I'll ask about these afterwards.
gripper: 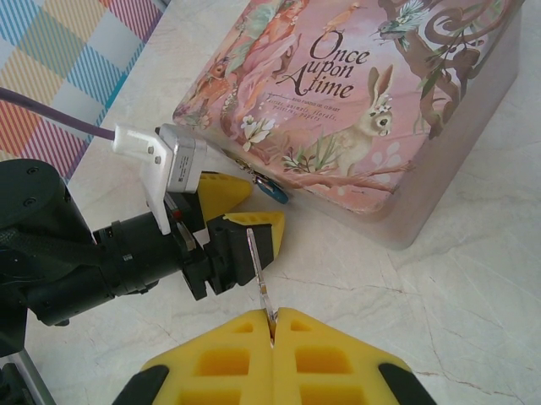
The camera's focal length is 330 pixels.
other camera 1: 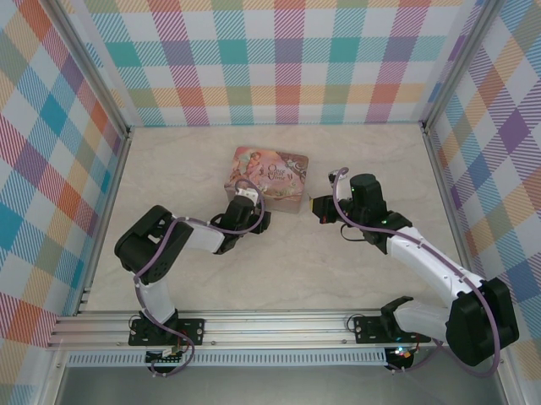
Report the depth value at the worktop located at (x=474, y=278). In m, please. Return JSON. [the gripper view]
{"result_m": 0.218}
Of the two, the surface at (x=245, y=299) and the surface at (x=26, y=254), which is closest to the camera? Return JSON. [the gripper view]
{"result": "surface at (x=26, y=254)"}
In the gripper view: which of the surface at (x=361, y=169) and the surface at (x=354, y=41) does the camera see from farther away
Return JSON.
{"result": "surface at (x=354, y=41)"}
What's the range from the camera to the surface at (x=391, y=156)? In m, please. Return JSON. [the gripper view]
{"result_m": 0.189}
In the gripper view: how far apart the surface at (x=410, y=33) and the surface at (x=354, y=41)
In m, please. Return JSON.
{"result_m": 0.040}
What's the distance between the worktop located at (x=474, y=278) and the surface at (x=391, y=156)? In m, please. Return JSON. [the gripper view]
{"result_m": 0.105}
